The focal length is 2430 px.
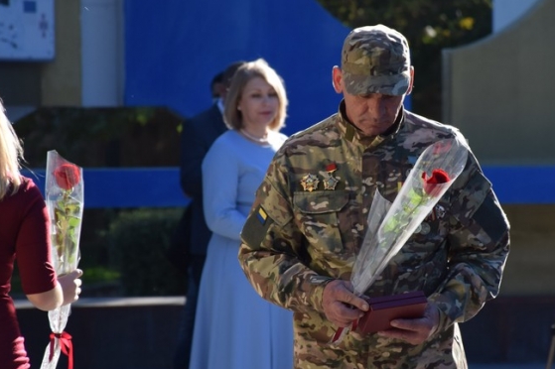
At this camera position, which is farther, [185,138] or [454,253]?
[185,138]

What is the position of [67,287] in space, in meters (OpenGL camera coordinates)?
(-0.70, -0.34, -8.12)

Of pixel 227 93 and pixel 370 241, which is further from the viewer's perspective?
pixel 227 93

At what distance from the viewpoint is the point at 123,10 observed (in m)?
17.8

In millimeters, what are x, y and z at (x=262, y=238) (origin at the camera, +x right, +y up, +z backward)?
(-45, -163, -7321)

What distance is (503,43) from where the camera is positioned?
19.1m

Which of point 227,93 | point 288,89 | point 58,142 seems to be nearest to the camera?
point 227,93

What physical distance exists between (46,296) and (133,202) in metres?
9.91

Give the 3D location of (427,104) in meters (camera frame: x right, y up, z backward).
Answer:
(2.52, 1.35, -40.92)

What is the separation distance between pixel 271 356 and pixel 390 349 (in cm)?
426

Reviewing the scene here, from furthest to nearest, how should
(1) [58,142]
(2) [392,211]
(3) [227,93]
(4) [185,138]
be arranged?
(1) [58,142] → (4) [185,138] → (3) [227,93] → (2) [392,211]

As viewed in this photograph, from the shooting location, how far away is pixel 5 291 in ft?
24.7

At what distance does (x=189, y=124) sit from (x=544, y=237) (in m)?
5.19

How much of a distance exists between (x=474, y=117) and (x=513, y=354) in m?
2.02

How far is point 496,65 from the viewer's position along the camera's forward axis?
19103mm

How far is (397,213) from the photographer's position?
6.76 meters

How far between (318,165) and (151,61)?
34.8 ft

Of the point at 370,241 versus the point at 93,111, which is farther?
the point at 93,111

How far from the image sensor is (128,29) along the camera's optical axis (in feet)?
58.2

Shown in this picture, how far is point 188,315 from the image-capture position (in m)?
14.7

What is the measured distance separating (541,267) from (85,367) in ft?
12.5

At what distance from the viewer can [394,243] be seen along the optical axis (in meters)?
6.73

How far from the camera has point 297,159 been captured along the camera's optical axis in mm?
7344
